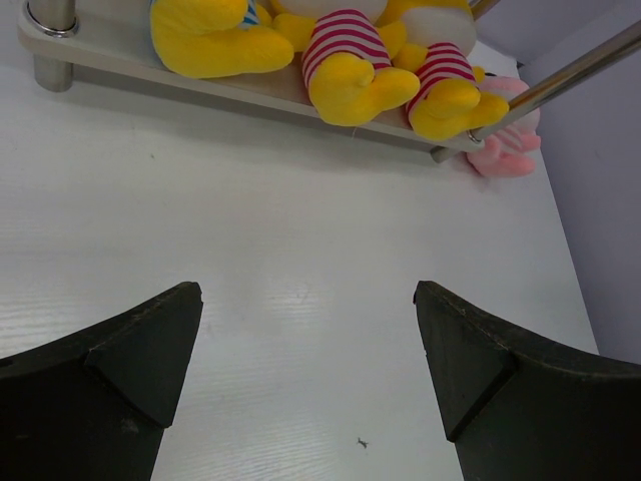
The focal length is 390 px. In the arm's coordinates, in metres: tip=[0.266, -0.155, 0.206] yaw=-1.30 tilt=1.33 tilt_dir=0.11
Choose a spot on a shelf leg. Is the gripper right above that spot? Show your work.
Shelf leg: pixel (52, 17)
Spot straight below the gripper: (178, 349)
Error right in the picture ≈ -0.123 m
Error up in the picture ≈ 0.188 m
Picture right, in the arm's axes = (cos(yaw), sin(yaw)) = (cos(-1.30), sin(-1.30)) = (0.267, -0.964)
Picture up, in the arm's axes = (-sin(yaw), cos(yaw)) = (0.964, 0.267)
Move = error right · picture right + error up · picture up = -0.123 · (0.267, -0.964) + 0.188 · (0.964, 0.267) = (0.148, 0.169) m
New position = tip + move = (0.266, -0.155) + (0.148, 0.169) = (0.414, 0.014) m
Distance to move = √(0.148² + 0.169²) = 0.225 m
Lined up (within 0.02 m)? 0.225 ≥ 0.02, so no
